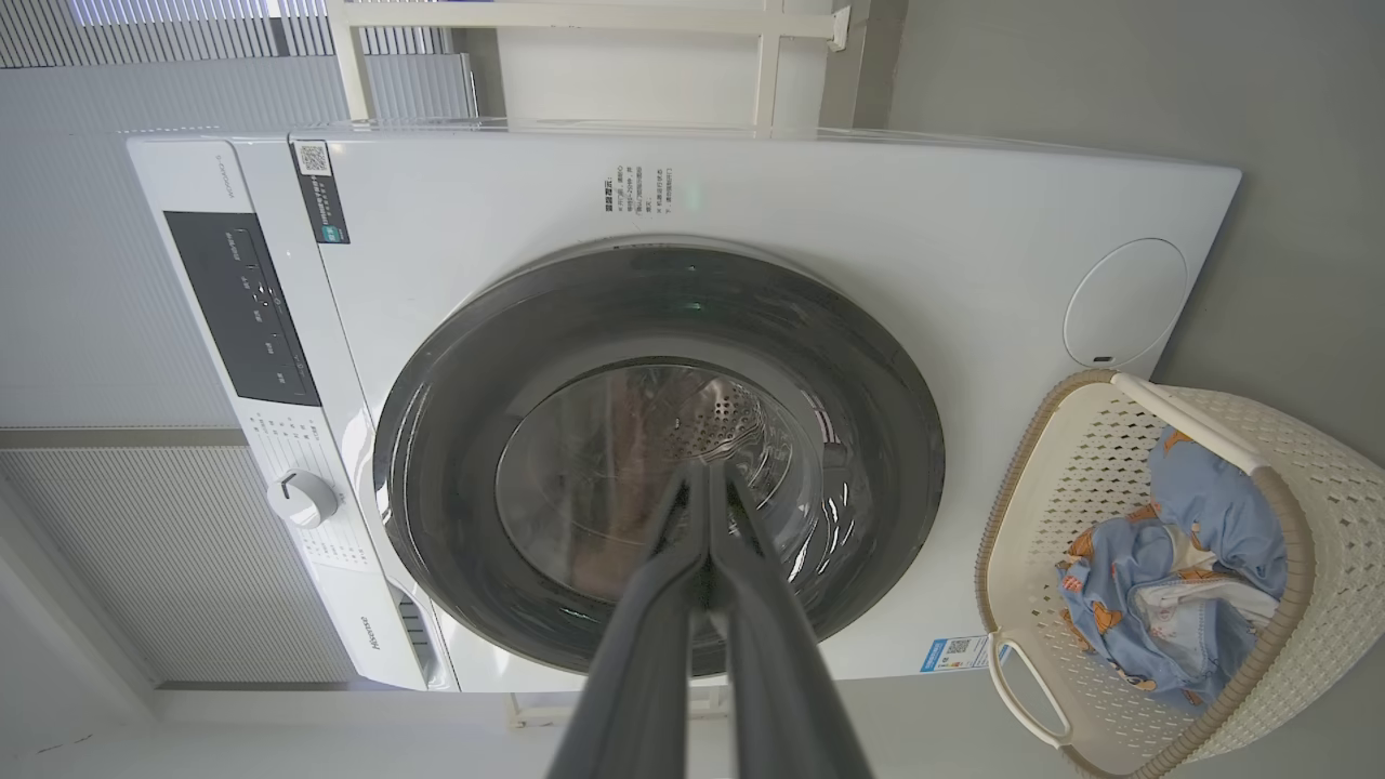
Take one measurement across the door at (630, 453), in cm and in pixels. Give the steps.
Physical size ≈ 41.9 cm
Endpoints: (388, 488), (937, 410)
Apparent size = √((937 − 388)² + (488 − 410)²) = 555 px
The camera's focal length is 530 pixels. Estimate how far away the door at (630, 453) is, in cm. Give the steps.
Distance from the camera = focal length × physical size / apparent size = 530 × 41.9 / 555 = 40.0 cm
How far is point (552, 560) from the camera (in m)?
0.522
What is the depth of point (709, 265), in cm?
33.6
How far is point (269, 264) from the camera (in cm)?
36.5
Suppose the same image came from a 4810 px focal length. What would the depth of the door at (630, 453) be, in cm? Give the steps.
Distance from the camera = focal length × physical size / apparent size = 4810 × 41.9 / 555 = 363.1 cm
